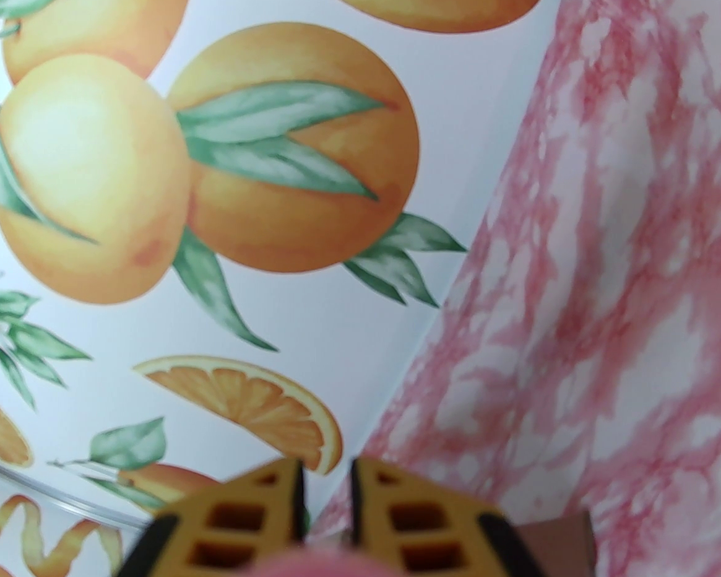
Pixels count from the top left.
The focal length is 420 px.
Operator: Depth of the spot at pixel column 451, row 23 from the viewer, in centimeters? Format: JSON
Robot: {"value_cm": 33.9}
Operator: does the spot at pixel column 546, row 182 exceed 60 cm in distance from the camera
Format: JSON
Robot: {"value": false}
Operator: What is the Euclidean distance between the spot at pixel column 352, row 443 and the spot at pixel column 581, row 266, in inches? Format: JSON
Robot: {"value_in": 18.8}
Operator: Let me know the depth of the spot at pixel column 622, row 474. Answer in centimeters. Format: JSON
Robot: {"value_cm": 18.5}
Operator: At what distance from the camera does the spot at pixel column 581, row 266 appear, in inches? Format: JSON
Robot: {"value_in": 10.7}
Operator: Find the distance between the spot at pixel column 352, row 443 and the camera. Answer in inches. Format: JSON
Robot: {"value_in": 24.8}
